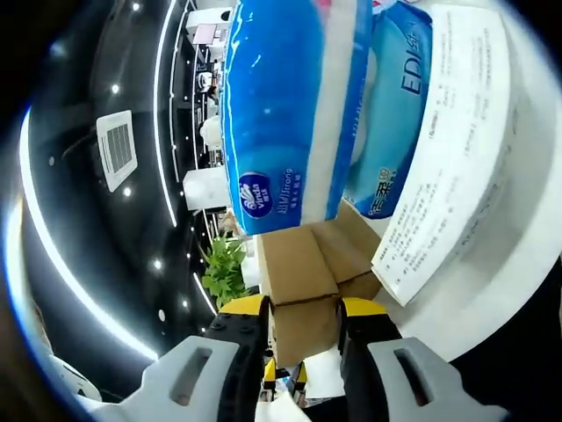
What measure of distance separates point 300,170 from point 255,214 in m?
0.026

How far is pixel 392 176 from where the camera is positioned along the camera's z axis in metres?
0.089

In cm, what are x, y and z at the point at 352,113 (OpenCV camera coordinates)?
(2.4, -4.1, 6.6)

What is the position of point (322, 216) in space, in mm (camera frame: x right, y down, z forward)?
(14, 1, 92)

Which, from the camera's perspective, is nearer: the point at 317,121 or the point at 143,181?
the point at 317,121

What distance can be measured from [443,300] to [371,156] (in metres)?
0.110

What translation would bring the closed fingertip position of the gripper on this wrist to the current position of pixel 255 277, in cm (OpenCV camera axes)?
(-19.9, 24.7, 71.3)

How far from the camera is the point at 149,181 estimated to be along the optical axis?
270.0 centimetres

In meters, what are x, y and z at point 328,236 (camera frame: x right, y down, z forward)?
(0.028, 0.018, 0.151)

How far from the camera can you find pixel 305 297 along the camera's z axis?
0.102 meters

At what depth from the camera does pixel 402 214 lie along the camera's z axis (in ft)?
0.199

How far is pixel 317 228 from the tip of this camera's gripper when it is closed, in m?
0.054

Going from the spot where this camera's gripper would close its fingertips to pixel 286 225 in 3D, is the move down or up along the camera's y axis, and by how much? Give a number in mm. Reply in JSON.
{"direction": "up", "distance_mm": 50}

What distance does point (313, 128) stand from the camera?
0.064 meters

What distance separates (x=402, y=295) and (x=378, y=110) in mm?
84

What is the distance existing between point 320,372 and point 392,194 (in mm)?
484

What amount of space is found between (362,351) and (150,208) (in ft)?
12.636

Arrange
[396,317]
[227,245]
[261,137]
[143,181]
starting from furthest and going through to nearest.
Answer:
[143,181] → [227,245] → [396,317] → [261,137]

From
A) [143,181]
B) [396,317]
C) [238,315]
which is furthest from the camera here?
[143,181]

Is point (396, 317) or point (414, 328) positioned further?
point (396, 317)

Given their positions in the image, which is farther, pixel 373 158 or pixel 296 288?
pixel 296 288

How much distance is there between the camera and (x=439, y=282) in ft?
0.303

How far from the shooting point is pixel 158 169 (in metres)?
3.005

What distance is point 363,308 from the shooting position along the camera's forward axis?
8.6cm

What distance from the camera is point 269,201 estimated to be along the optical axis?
0.245 feet

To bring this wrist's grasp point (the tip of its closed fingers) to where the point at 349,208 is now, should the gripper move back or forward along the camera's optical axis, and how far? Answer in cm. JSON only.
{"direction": "forward", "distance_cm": 6.2}

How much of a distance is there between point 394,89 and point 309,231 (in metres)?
0.120
